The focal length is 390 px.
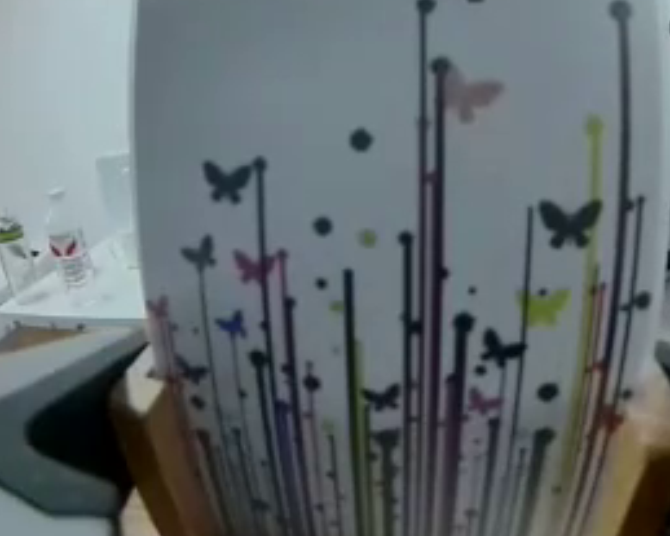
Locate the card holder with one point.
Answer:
(391, 436)

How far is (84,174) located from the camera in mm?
1807

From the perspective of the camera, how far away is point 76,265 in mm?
711

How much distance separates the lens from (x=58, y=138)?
1.74 metres

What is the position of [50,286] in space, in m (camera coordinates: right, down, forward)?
(-0.646, 0.070, 0.829)

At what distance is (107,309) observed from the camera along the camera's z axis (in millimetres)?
737

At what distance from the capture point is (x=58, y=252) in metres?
0.69

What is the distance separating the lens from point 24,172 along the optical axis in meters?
1.84

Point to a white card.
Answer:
(399, 239)

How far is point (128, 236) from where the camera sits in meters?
0.91

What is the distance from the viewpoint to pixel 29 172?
6.036 ft
